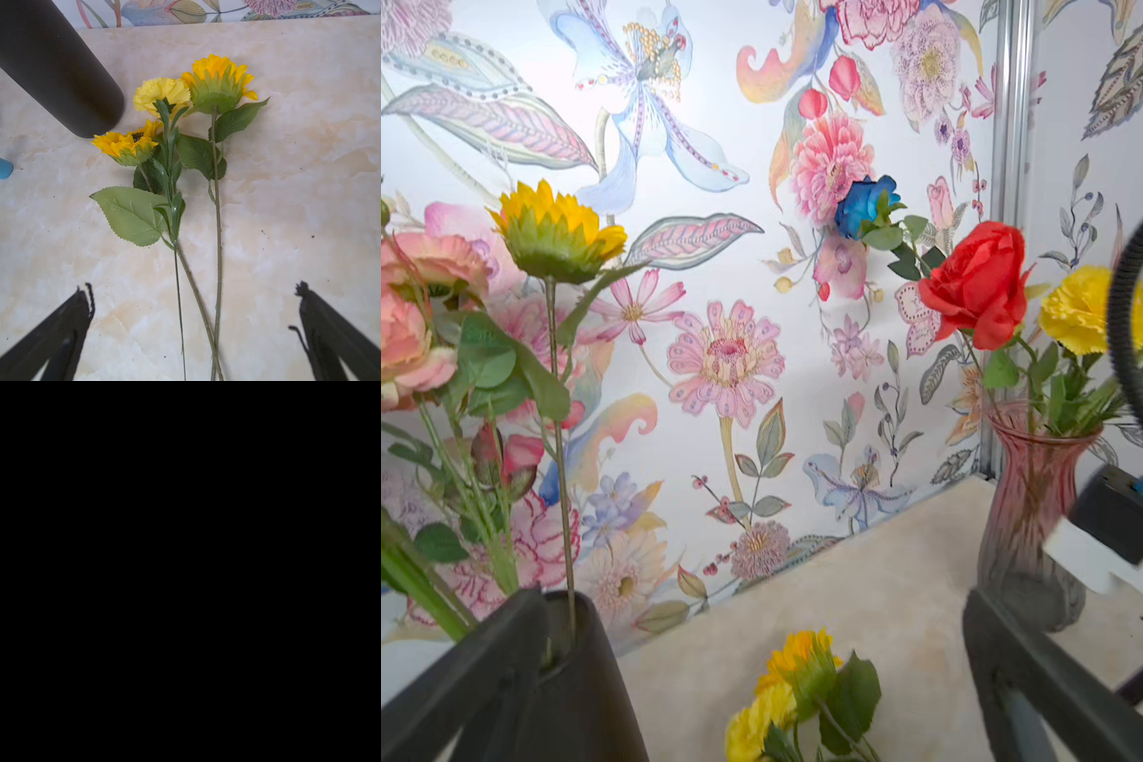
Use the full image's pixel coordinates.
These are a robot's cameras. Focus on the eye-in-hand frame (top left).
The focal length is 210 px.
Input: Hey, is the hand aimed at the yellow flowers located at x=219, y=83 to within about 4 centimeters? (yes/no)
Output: No
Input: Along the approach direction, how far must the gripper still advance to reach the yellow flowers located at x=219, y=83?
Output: About 8.0 inches.
